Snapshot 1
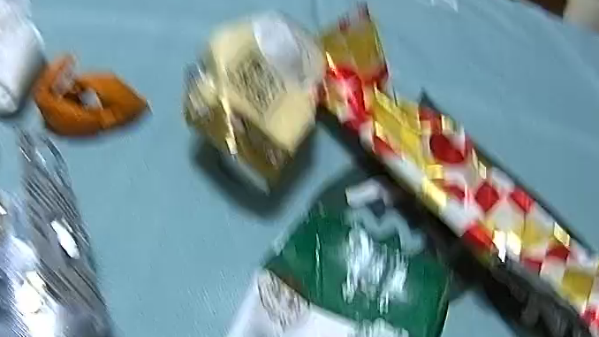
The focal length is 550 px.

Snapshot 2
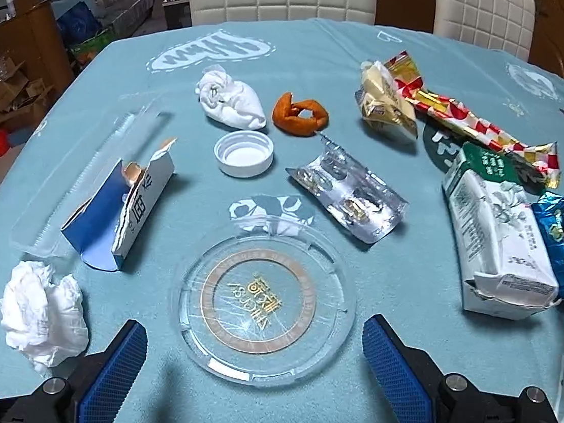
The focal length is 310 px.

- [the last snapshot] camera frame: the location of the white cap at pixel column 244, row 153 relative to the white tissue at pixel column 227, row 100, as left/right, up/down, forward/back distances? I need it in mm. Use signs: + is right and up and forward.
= [15, -51, -22]
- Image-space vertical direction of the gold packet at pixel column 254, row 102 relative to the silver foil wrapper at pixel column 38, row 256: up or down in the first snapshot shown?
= up
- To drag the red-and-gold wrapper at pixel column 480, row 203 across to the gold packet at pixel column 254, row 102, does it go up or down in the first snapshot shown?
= up
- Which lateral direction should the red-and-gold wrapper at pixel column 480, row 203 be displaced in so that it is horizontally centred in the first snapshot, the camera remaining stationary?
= left
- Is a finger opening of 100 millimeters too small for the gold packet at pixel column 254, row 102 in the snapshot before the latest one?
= no
